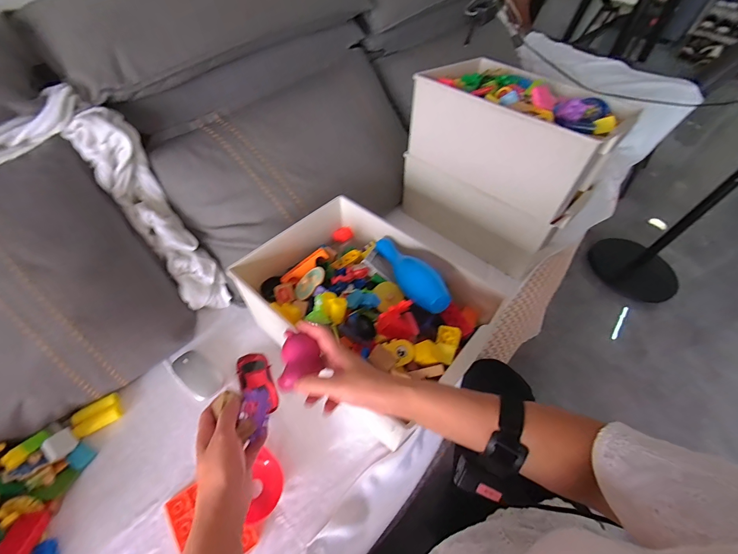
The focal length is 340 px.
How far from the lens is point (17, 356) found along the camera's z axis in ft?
1.564

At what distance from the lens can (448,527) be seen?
2.576ft

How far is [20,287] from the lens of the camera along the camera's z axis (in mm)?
478

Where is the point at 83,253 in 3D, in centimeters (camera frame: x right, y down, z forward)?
(-45.5, -3.7, 52.8)

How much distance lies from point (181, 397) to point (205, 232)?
1.080 feet

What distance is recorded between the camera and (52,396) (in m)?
0.512

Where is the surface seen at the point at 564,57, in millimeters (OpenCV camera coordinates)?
(709, -799, 1264)

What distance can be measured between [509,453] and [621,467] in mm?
95

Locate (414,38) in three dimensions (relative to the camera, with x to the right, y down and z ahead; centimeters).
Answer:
(14.0, -74.0, 106.6)

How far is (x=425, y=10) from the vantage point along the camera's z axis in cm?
105.2

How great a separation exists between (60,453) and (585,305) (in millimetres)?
1549

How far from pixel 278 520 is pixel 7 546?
0.344m

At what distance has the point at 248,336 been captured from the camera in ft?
2.289

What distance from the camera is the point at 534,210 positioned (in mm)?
705

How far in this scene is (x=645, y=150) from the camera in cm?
133.2

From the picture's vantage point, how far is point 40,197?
51.6 centimetres

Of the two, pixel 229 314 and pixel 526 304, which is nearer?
pixel 229 314

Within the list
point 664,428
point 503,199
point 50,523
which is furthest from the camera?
point 664,428

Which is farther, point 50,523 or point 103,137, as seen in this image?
point 103,137

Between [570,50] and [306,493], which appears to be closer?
[306,493]

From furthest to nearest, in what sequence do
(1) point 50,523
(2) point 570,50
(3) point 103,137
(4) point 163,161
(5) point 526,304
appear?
(2) point 570,50 > (5) point 526,304 > (4) point 163,161 > (3) point 103,137 > (1) point 50,523

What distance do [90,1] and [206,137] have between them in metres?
0.249

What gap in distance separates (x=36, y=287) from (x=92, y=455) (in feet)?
0.919
